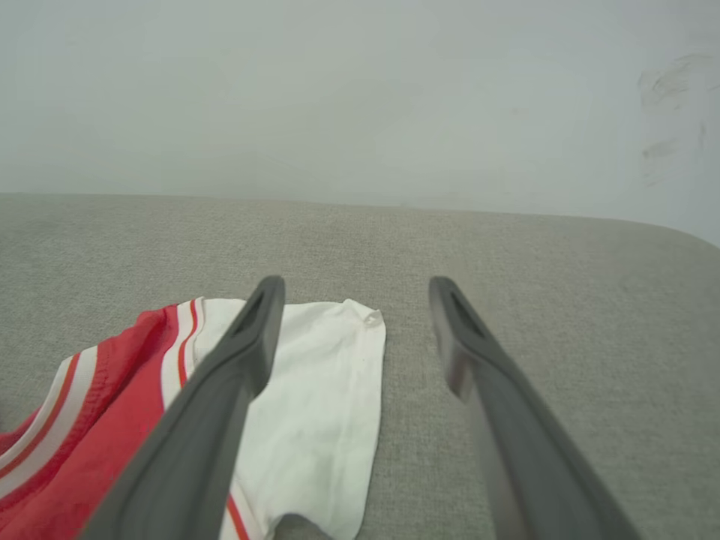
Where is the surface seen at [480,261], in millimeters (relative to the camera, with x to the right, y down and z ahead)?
(101, -8, 309)

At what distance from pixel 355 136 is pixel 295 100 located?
101 millimetres

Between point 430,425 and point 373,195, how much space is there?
0.46 m

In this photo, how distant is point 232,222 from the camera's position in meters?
0.36

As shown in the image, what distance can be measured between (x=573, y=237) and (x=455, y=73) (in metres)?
0.28

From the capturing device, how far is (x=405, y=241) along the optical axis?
335 millimetres

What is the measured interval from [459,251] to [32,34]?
0.69 meters

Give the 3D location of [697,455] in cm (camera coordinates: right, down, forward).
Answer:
(17.0, 9.4, 18.0)

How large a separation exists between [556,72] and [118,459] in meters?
0.59

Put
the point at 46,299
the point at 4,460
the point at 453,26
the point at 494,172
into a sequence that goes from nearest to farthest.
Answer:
1. the point at 4,460
2. the point at 46,299
3. the point at 453,26
4. the point at 494,172

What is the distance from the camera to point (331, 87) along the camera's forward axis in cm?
51.0

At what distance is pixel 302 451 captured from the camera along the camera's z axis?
177mm

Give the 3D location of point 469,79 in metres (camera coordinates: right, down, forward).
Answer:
(0.146, -0.255, 0.486)

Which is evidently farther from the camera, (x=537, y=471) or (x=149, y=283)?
(x=149, y=283)

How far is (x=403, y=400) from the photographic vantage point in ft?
0.66

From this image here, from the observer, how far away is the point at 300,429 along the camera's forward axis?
0.609ft

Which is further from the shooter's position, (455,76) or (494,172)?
(494,172)

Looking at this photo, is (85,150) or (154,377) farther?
(85,150)

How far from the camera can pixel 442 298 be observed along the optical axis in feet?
0.32

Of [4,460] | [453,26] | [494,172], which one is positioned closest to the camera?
[4,460]

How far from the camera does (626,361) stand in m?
0.23

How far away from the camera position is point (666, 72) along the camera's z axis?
0.45 m

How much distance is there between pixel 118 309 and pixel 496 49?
508mm
